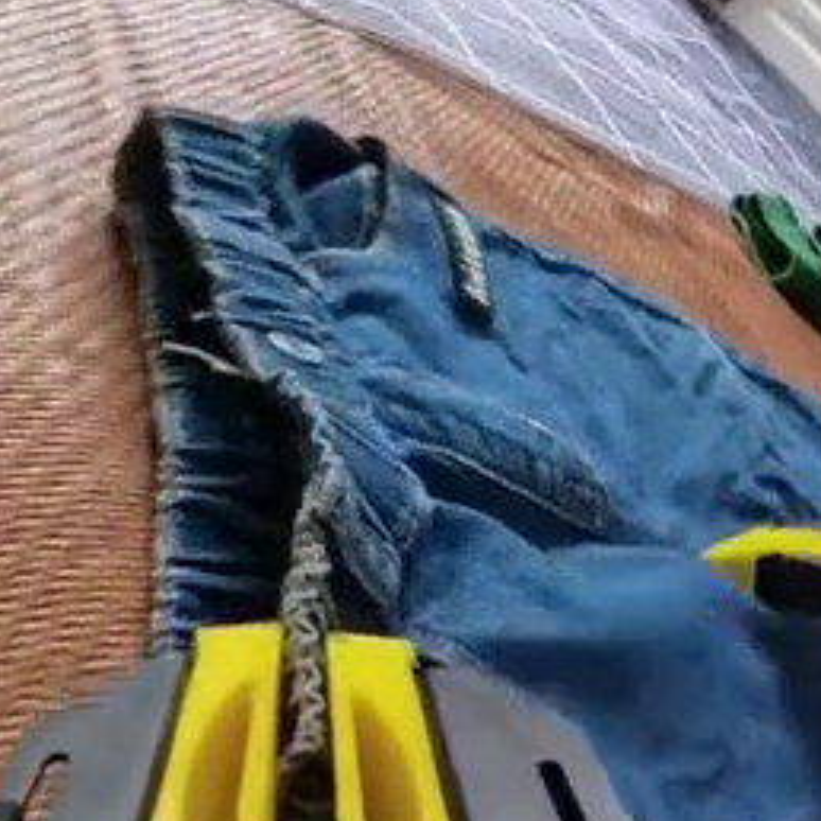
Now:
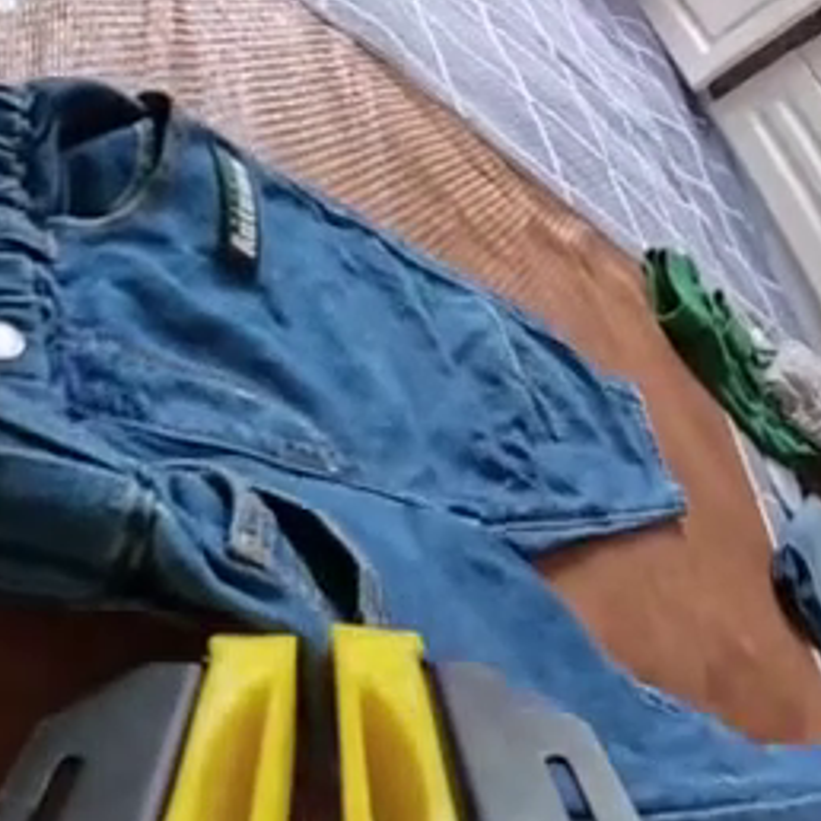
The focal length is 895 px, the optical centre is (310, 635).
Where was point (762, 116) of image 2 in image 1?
[781, 10]
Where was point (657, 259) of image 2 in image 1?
[747, 208]
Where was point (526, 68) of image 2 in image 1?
[541, 18]
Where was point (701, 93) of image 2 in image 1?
out of view
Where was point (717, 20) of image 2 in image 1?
out of view
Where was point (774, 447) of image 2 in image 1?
out of view
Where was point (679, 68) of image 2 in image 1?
out of view
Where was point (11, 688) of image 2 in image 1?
out of view
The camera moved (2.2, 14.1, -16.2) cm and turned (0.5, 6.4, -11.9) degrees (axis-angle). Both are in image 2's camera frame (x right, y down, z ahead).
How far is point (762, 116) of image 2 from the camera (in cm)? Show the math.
Match in image 1: (781, 10)
Lens distortion: too large to triangulate
Depth ~ 202.5 cm
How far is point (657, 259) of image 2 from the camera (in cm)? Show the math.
Match in image 1: (747, 208)
Lens distortion: too large to triangulate
Depth ~ 119.2 cm
